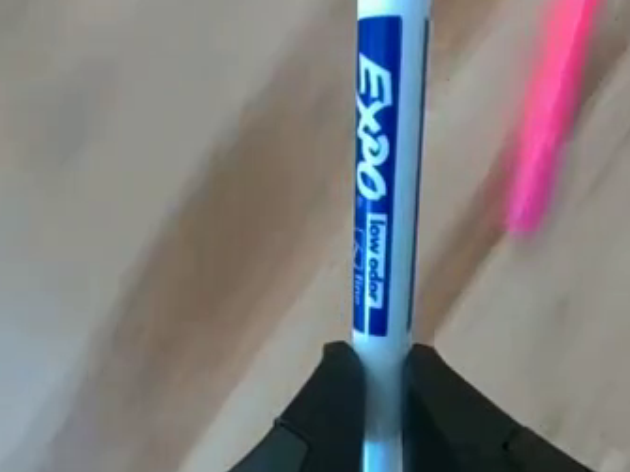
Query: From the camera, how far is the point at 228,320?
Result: The depth is 0.178 m.
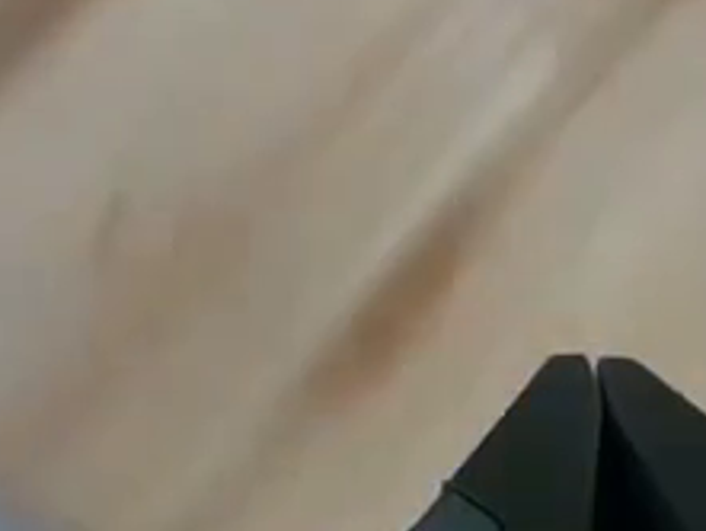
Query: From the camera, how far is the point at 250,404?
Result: The depth is 0.244 m.
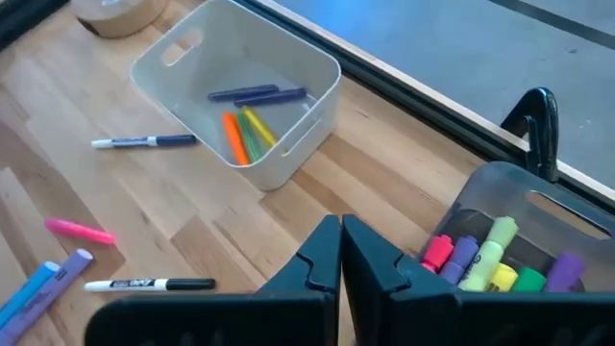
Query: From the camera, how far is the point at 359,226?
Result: The depth is 0.094 m.
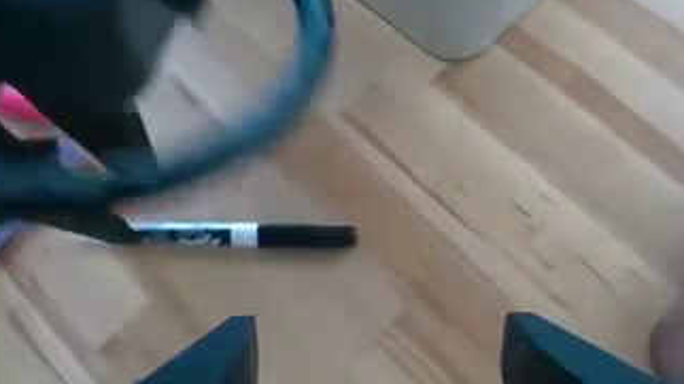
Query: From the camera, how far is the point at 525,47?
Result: The depth is 0.373 m.
